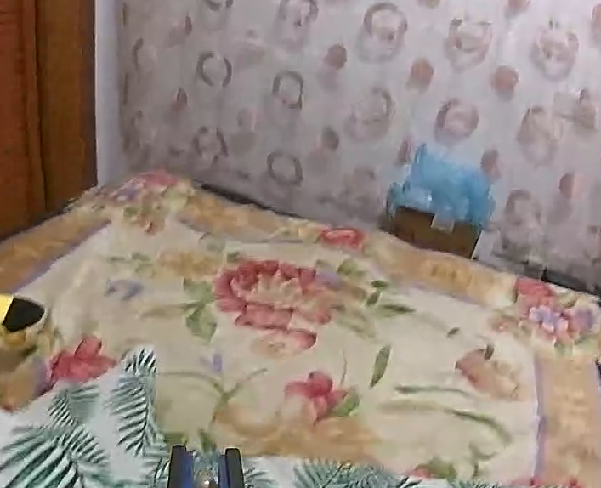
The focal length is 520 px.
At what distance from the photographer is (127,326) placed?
2.948 feet

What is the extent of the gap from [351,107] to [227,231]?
0.875 meters

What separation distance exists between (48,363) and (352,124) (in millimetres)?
1489

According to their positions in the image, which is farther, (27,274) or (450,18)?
(450,18)

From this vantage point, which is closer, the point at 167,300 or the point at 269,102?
the point at 167,300

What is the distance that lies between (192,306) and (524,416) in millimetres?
656

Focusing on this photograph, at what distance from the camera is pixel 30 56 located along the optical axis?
3.664 ft

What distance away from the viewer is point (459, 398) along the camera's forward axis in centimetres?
85.5

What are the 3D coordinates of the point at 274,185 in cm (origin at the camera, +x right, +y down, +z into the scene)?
(-10.0, -23.8, 213.9)

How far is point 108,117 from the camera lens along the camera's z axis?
7.316ft

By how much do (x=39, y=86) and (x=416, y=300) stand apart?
1.046 m

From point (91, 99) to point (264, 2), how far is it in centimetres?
88.3

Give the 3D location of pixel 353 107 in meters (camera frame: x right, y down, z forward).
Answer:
(0.208, -0.515, 1.932)

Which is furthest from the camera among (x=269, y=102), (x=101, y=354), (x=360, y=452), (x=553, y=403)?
(x=269, y=102)

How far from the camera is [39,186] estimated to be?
1.267 metres

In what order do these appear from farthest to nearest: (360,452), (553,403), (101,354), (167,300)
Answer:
(167,300) > (553,403) > (101,354) > (360,452)

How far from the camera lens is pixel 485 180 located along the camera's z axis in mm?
1852

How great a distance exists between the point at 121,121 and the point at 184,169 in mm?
371

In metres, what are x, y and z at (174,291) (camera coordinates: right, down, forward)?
(-0.254, 0.094, 1.039)

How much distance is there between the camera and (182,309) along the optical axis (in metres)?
0.976

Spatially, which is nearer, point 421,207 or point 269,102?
point 421,207

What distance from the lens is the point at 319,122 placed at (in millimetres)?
1988

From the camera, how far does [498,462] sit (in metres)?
0.721
